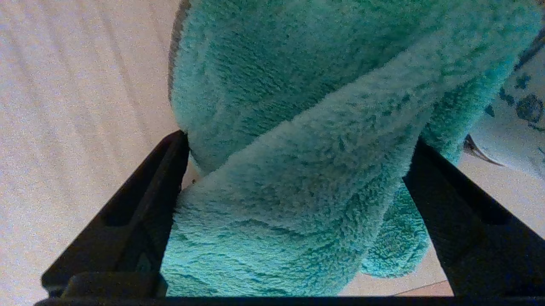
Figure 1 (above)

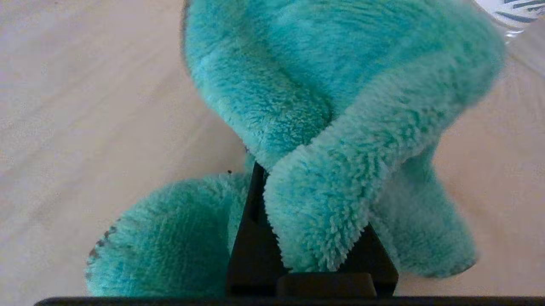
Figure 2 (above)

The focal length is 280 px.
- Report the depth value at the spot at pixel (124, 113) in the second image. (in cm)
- 11.4cm.
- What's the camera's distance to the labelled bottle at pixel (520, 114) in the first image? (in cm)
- 7.9cm.
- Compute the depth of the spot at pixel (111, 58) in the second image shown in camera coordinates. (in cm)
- 12.4cm.
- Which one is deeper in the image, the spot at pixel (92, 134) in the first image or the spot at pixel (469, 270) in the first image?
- The spot at pixel (92, 134) in the first image.
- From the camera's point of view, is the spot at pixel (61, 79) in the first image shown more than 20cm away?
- No.
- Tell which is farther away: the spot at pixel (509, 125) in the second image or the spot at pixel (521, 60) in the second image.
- The spot at pixel (521, 60) in the second image.
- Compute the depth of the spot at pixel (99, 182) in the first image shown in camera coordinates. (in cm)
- 14.8cm.
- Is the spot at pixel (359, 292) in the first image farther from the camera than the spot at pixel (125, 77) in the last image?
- Yes.
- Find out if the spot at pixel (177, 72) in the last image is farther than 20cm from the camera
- No.
